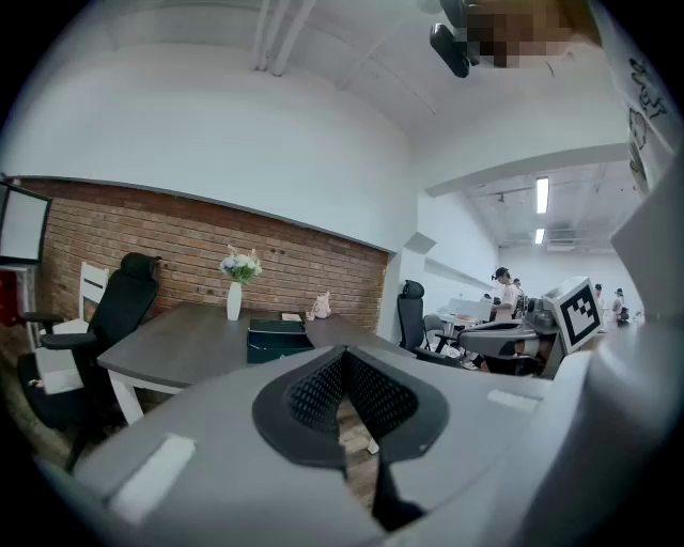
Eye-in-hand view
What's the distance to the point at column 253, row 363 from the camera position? I'd estimate 45.2cm.
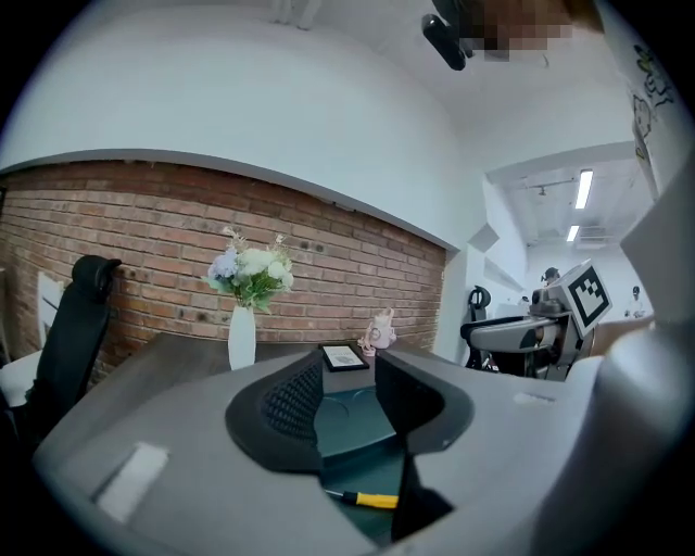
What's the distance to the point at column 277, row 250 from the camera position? I'd estimate 37.0cm.
